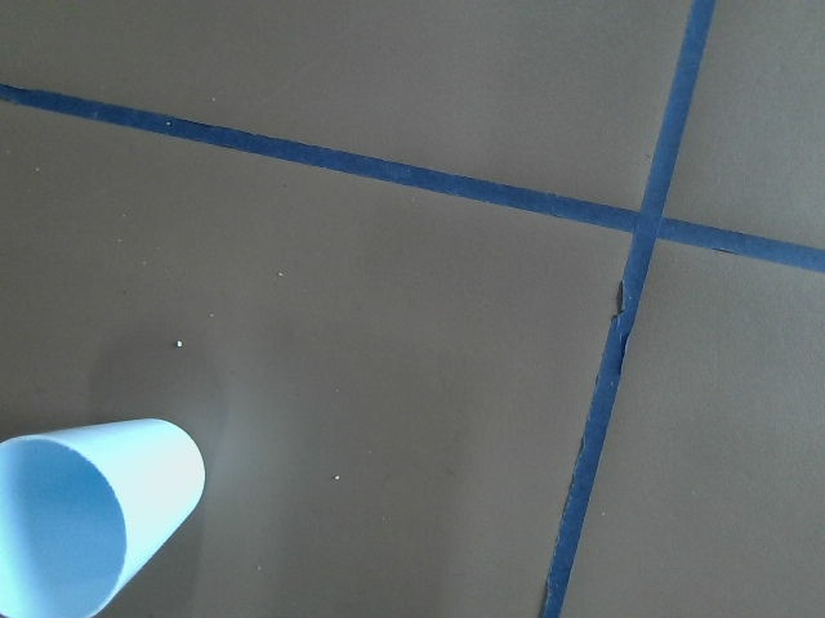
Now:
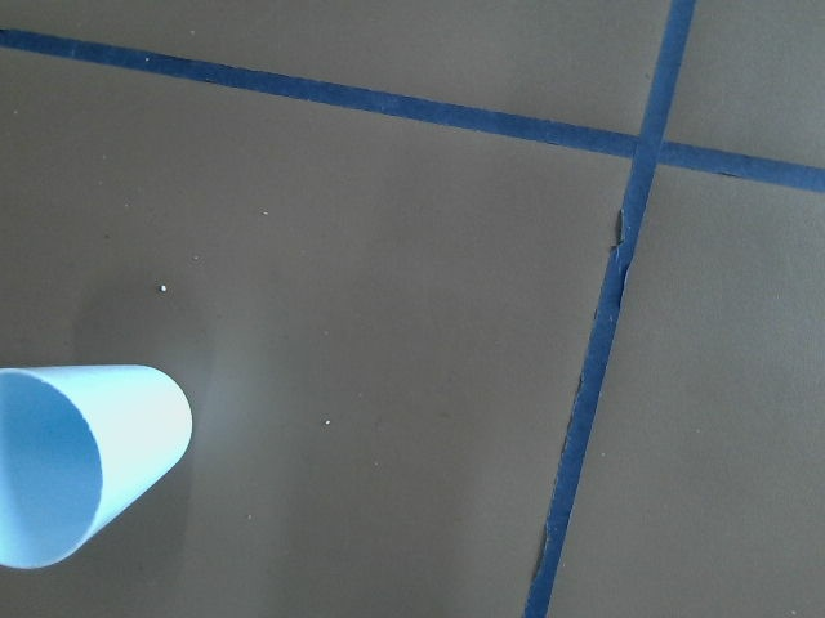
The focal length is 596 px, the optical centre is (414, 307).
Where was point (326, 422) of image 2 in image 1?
[336, 477]
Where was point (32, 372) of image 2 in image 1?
[57, 438]
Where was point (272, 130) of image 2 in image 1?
[289, 195]
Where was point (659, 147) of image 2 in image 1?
[658, 223]
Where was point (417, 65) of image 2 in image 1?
[429, 138]
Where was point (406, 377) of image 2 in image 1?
[414, 436]
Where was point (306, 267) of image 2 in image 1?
[319, 327]
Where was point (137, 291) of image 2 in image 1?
[153, 346]
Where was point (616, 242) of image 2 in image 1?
[617, 312]
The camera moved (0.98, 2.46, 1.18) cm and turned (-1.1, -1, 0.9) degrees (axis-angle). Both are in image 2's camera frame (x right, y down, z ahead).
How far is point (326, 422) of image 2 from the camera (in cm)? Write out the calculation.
Same point in image 1: (336, 477)
Lens distortion: small
Without the rotation = (336, 477) rotated by (1.1, 1, -0.9) degrees = (350, 465)
Shift in y = 465 - 422 = 43 px
Pixels from centre = 465 - 307 = 158 px
Depth = (focal length · move down - pixels from centre · move ahead) / shift = (596 · 2.46 - 158 · 1.18) / 43 = (1466.16 - 186.44) / 43 = 1279.72 / 43 = 29.8 cm
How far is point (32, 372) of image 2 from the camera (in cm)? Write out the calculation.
Same point in image 1: (57, 438)
Lens distortion: small
Without the rotation = (57, 438) rotated by (1.1, 1, -0.9) degrees = (74, 430)
Shift in y = 430 - 372 = 58 px
Pixels from centre = 430 - 307 = 123 px
Depth = (focal length · move down - pixels from centre · move ahead) / shift = (596 · 2.46 - 123 · 1.18) / 58 = (1466.16 - 145.14) / 58 = 1321.02 / 58 = 22.8 cm
